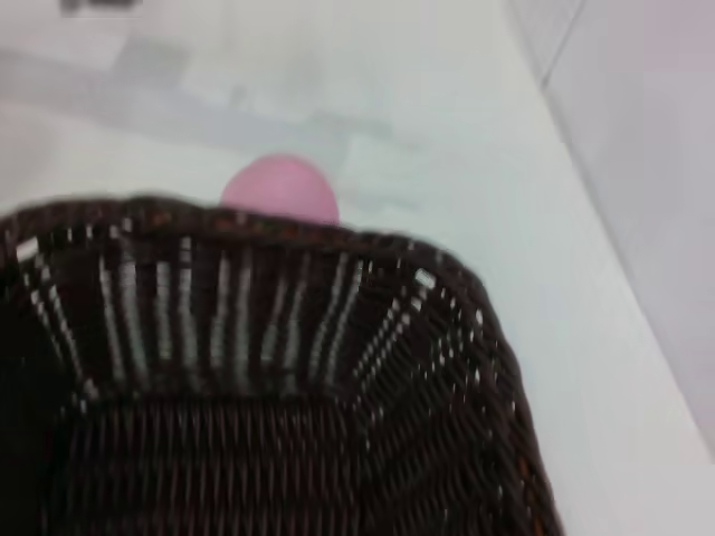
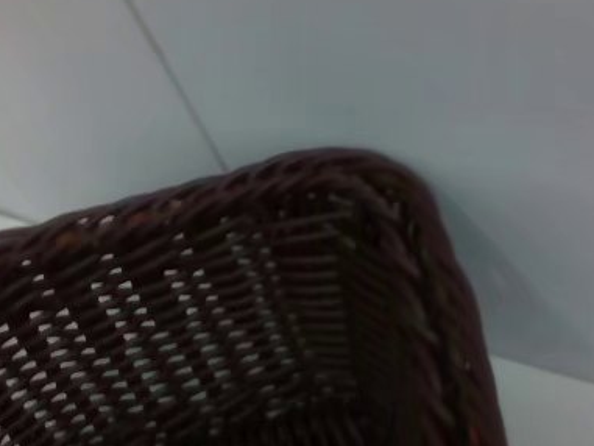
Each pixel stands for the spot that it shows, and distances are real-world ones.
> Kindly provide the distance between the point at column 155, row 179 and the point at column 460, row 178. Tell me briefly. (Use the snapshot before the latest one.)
Somewhere around 23.5 cm.
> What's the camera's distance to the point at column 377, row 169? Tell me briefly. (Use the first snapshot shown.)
Around 53.8 cm.
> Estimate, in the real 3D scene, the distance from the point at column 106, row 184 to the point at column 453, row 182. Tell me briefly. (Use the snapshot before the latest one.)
Looks like 26.0 cm.
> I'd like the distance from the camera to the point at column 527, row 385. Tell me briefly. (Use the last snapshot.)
Depth: 36.7 cm.
